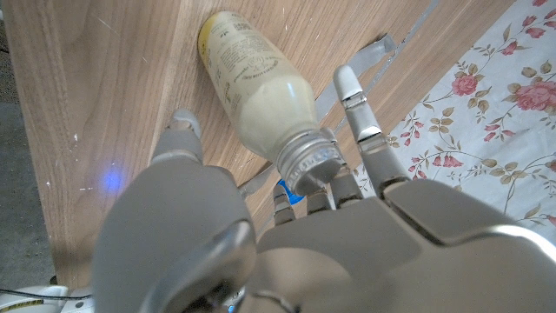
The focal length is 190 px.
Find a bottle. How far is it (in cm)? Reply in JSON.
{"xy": [263, 89], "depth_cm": 12.7}
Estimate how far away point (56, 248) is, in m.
0.311
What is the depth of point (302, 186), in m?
0.119
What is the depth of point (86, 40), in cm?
16.8
